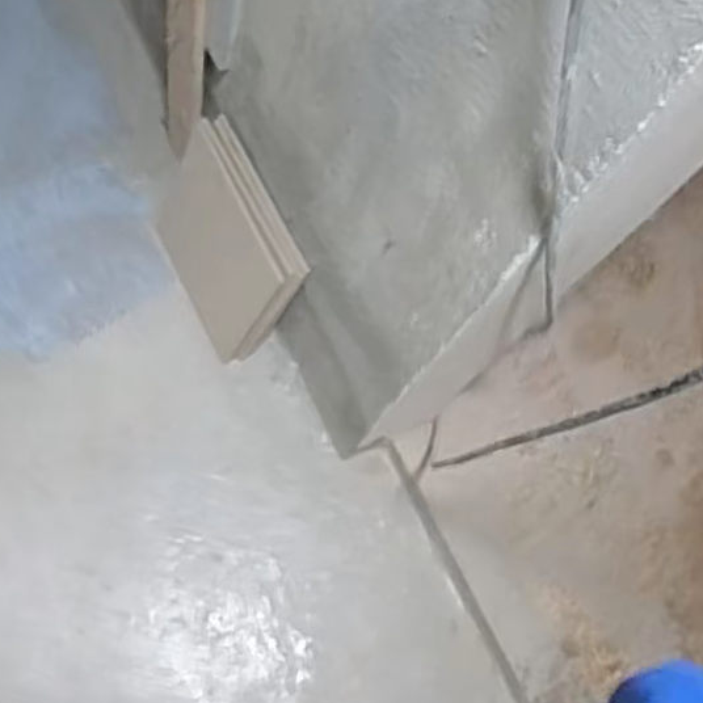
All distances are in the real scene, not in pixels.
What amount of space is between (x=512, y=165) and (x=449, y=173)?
104mm

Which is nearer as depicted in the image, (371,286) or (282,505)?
(371,286)

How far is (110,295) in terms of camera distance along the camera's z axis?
1.527 meters

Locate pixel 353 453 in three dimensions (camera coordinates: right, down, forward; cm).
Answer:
(-0.1, 17.2, 145.3)

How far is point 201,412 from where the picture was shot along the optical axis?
1.456m

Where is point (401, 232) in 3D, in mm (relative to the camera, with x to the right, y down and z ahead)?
(54, -134, 966)

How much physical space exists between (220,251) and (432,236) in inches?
21.48

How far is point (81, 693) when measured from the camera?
128.9 cm

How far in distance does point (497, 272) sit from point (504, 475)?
2.314 feet

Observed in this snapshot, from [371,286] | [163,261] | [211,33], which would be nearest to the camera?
[371,286]

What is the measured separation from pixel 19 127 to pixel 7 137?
0.029 metres

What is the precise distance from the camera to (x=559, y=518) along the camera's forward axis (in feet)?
4.787

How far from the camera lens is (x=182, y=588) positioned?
1.361m

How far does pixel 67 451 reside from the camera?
54.21 inches

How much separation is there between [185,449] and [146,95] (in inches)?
27.73

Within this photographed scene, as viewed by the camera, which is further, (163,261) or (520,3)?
(163,261)

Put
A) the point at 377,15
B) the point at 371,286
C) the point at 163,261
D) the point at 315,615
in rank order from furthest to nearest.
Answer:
the point at 163,261
the point at 315,615
the point at 371,286
the point at 377,15

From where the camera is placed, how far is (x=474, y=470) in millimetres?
1459

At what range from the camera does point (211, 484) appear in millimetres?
1438

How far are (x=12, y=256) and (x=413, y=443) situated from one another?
798 millimetres

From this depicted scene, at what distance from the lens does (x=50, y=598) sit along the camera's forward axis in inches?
51.98

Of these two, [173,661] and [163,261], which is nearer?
[173,661]

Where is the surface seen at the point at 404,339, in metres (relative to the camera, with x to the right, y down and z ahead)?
(0.062, -0.015, 1.060)
